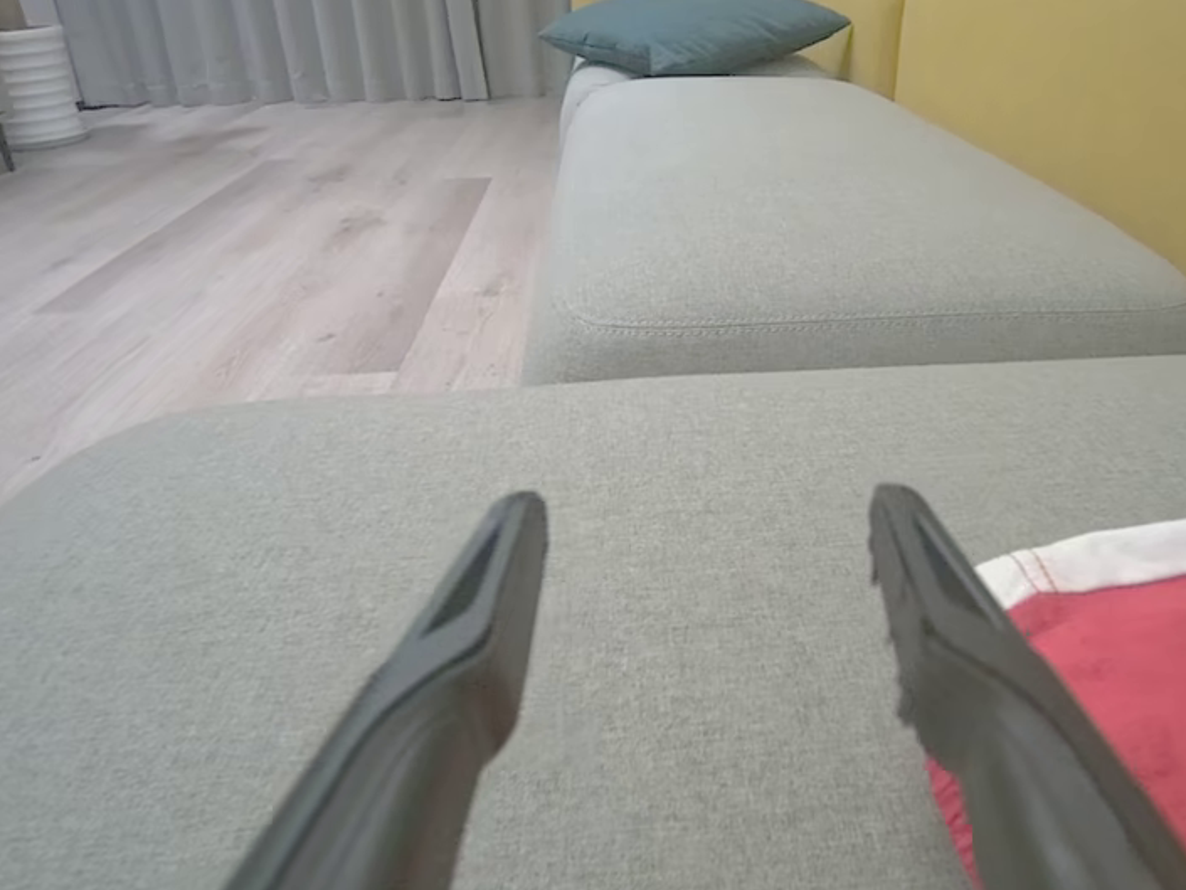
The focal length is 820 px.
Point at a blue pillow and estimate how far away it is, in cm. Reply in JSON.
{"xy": [707, 26], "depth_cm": 157.8}
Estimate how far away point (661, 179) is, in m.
0.832
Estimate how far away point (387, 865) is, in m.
0.061
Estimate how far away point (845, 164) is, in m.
0.876
